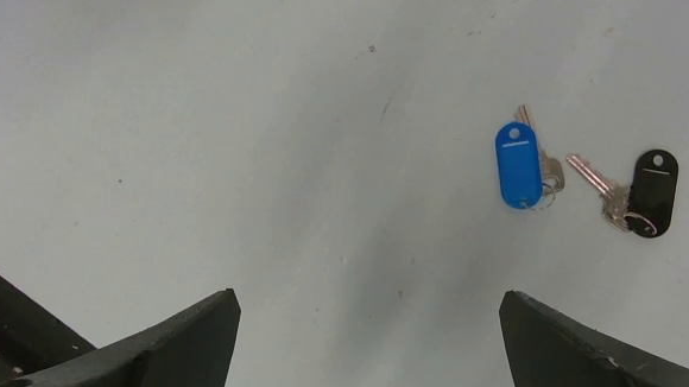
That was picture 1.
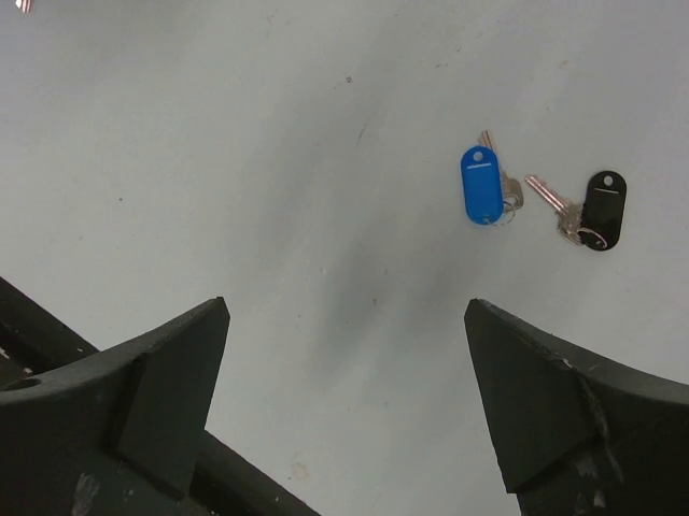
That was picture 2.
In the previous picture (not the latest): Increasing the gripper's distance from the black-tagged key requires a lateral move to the left.
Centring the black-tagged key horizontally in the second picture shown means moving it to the left.
